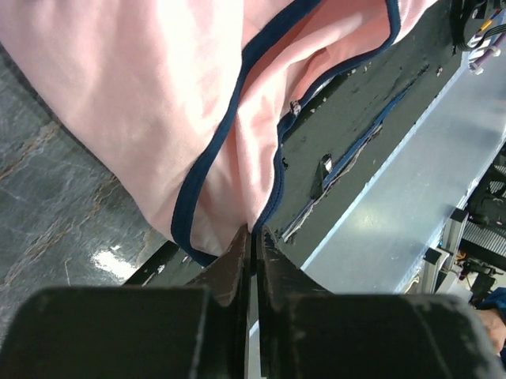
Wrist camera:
jaw tips to the pink fabric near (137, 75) forward along the gripper's axis - 0.2 inches
the pink fabric left/right of gripper - Left
